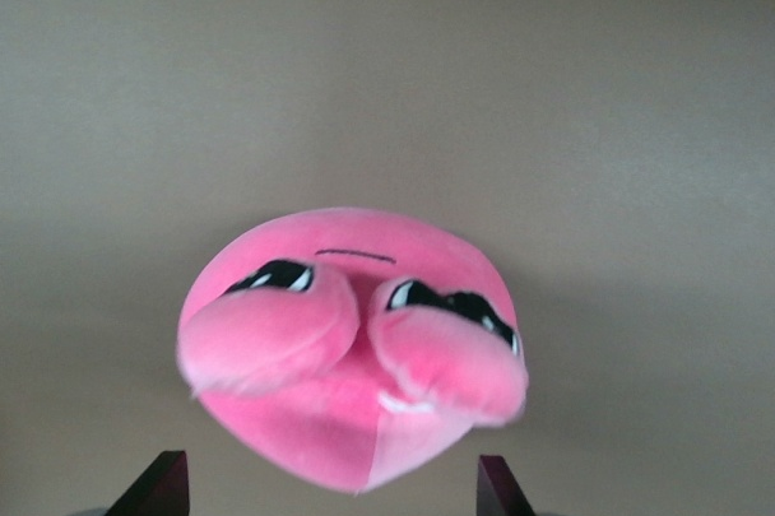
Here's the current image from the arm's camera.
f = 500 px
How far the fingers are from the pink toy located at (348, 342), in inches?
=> approx 1.7 inches
